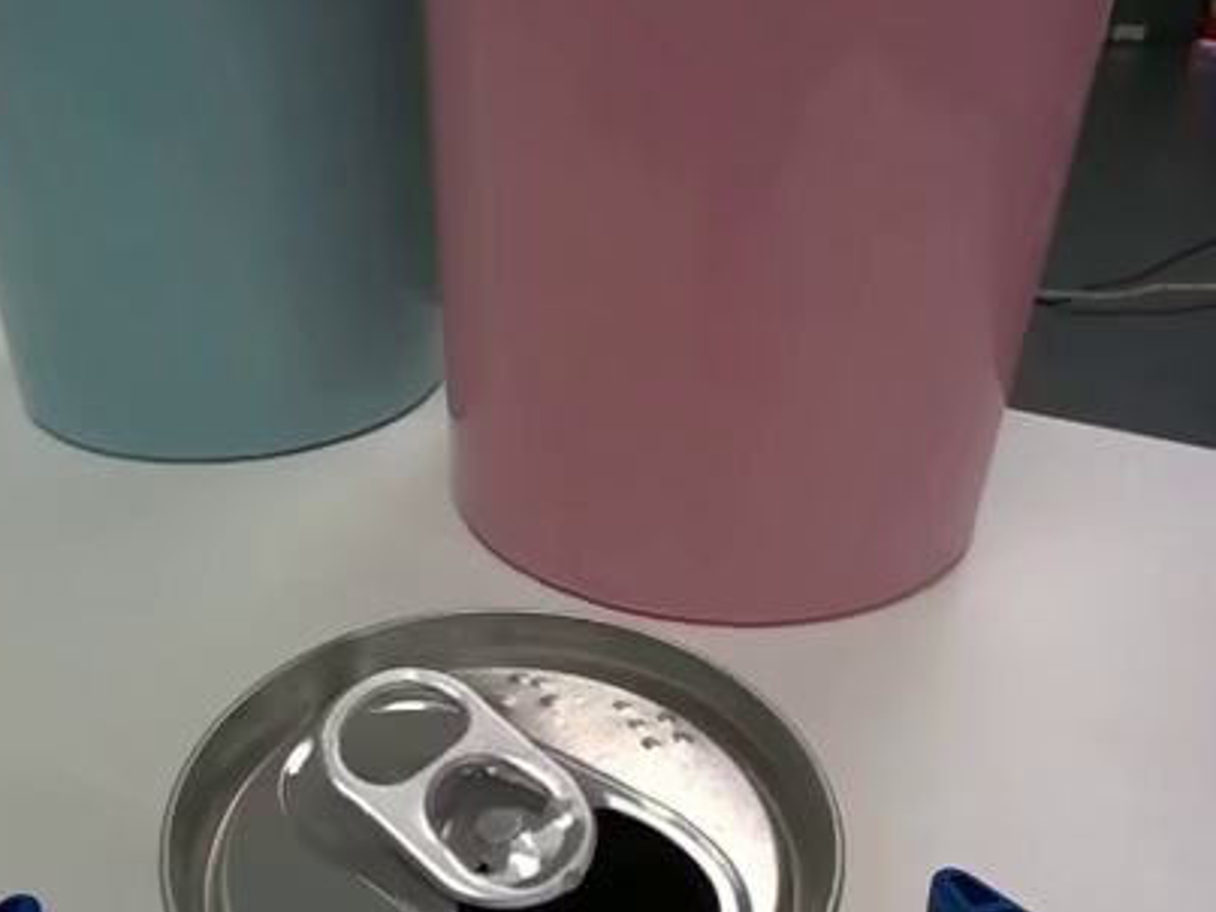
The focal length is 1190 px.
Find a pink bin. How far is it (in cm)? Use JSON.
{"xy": [764, 46], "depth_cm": 21.4}
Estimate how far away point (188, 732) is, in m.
0.259
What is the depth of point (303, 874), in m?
0.090
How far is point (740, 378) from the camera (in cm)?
25.3
